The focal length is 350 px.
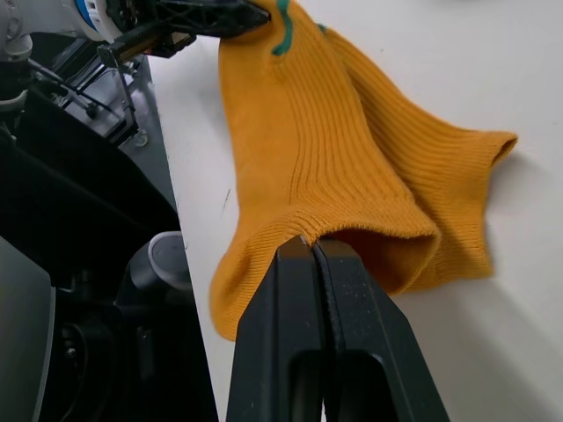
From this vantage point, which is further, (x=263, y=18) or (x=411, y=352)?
(x=263, y=18)

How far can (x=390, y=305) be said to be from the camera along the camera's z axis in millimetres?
66

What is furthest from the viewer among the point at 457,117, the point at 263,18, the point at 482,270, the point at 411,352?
the point at 263,18

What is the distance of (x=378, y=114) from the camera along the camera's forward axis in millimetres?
176

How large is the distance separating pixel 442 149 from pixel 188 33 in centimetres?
19.2

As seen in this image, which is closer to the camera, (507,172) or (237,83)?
(507,172)

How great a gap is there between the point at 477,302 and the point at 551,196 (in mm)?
52

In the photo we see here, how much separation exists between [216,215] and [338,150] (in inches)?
4.46

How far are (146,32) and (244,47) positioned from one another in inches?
2.82

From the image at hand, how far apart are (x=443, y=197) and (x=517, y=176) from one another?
0.114 feet

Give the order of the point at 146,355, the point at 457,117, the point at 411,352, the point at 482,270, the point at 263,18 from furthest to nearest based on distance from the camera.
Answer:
the point at 146,355, the point at 263,18, the point at 457,117, the point at 482,270, the point at 411,352

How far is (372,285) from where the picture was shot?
6.9 centimetres

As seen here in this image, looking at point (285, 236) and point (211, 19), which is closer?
point (285, 236)

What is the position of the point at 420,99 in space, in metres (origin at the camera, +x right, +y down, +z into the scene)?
(0.076, -0.060, 0.189)

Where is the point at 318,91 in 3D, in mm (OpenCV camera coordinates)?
(19, -61, 179)

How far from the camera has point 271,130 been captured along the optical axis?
0.196m

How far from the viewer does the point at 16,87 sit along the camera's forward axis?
296mm

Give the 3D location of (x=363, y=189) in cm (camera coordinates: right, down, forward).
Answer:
(3.2, -0.8, 13.4)

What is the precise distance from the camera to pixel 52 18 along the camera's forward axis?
0.891 ft

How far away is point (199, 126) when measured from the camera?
0.296 metres

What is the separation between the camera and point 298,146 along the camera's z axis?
173mm

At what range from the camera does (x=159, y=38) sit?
24.8 centimetres

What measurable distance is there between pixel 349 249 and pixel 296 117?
11.8 centimetres
